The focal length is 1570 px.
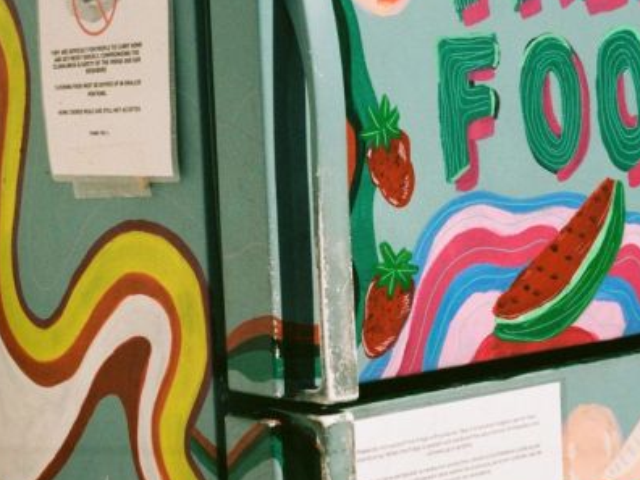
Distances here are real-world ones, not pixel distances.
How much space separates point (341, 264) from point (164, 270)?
0.30 meters

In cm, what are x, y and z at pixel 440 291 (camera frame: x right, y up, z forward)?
(17, -7, 222)

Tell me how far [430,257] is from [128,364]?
0.48 meters

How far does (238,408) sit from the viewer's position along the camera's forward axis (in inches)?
85.4

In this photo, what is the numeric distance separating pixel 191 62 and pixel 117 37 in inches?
6.4

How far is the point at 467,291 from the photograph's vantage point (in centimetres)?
225

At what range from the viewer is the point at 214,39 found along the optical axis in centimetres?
214

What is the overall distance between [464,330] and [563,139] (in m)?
0.35

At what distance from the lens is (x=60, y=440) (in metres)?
2.46

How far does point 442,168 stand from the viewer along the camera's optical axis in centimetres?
222

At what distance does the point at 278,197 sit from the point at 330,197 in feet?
0.24

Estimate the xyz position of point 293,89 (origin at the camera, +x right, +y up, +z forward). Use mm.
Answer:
(-35, 200, 2082)

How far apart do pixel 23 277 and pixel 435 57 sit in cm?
77

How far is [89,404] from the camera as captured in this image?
2.40 m

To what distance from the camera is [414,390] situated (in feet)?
7.35

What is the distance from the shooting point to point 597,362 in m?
2.42

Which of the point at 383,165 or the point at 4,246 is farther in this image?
the point at 4,246

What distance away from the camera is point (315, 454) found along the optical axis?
2.09 metres

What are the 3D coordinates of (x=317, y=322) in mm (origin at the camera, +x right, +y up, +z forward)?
(-3, -109, 2081)
